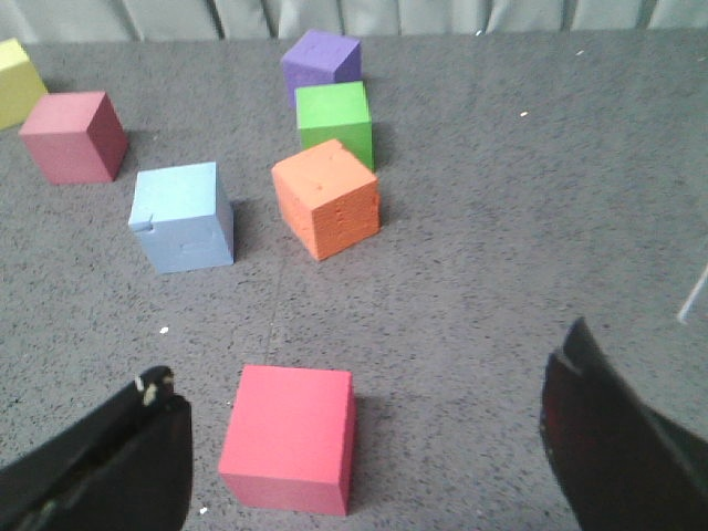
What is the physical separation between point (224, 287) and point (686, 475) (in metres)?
0.387

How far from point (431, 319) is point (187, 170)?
0.223 metres

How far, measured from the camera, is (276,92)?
1.974 feet

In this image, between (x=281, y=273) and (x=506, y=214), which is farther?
(x=506, y=214)

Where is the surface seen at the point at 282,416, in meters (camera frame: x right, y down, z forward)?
(-0.036, 0.088, 0.293)

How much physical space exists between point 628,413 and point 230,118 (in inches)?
21.34

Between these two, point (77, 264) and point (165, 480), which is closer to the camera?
point (165, 480)

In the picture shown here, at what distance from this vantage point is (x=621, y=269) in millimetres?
418

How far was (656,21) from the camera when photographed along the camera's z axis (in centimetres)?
64.1

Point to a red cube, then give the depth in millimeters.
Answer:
(290, 436), 286 millimeters

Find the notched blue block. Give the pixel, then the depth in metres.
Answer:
(180,215), 0.401 metres

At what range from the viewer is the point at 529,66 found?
607 mm

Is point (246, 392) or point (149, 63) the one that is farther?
point (149, 63)

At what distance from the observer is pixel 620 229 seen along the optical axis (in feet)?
1.459

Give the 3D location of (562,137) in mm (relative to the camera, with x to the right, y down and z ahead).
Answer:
(203, -110, 524)

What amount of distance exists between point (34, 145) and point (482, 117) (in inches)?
16.47

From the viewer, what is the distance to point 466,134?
53.6 cm

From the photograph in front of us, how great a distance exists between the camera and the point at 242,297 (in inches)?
16.59

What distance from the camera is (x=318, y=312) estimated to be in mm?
407
